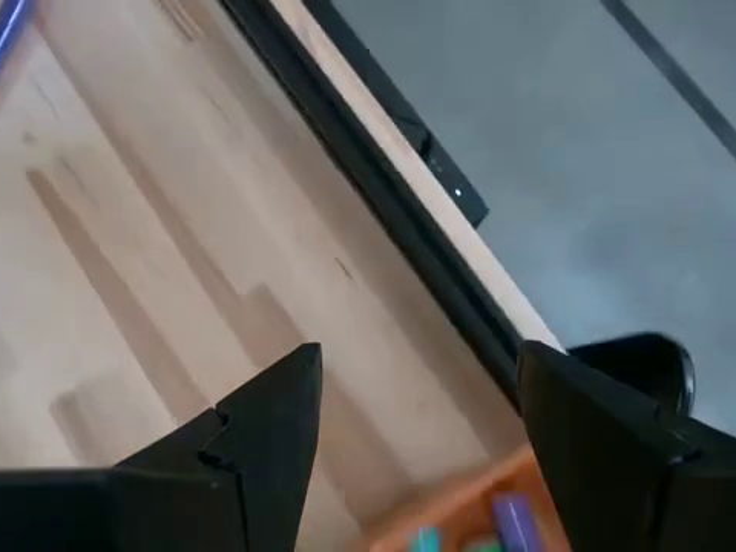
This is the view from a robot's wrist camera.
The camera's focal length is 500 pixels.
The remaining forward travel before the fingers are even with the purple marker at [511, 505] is 8.2 centimeters.
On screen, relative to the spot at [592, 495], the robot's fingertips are higher.
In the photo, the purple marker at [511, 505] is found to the right of the gripper.
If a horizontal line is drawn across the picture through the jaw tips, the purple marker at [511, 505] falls below it.
